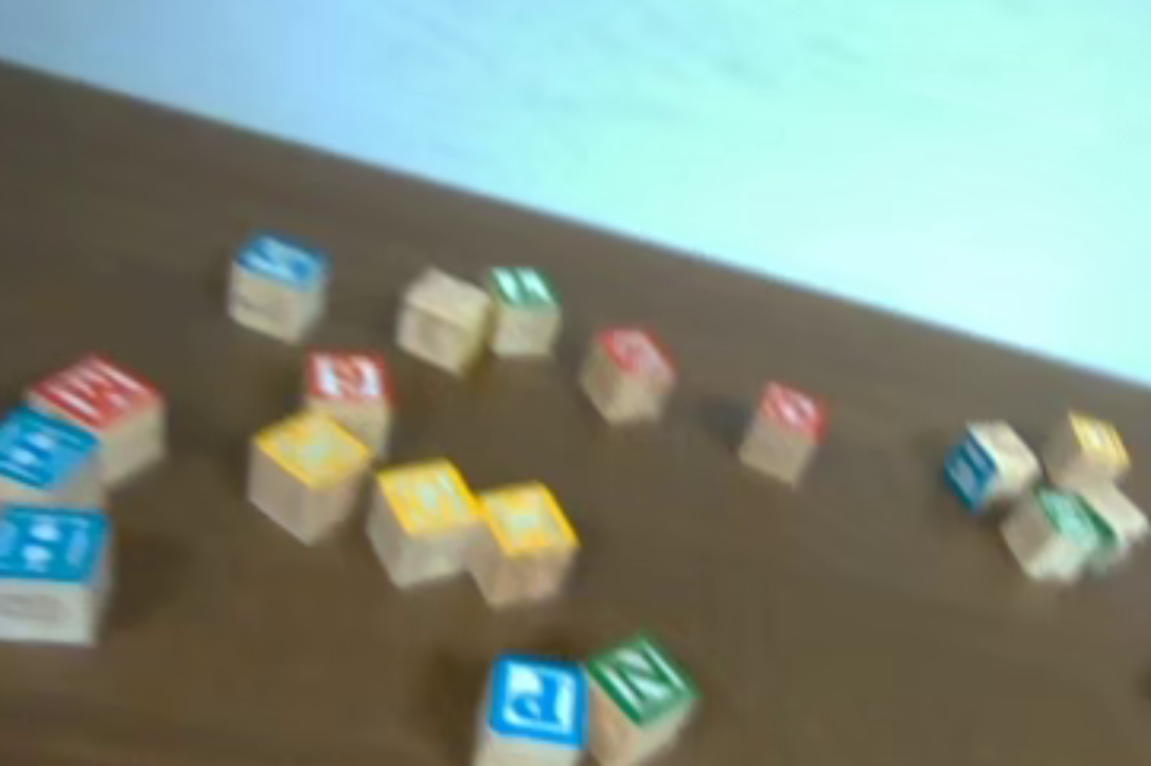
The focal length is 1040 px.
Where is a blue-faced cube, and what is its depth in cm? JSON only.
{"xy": [30, 462], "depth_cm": 33.5}
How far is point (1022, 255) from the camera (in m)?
0.650
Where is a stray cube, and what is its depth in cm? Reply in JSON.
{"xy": [42, 551], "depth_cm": 31.1}
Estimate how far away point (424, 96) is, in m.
0.578
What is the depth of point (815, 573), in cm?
46.5
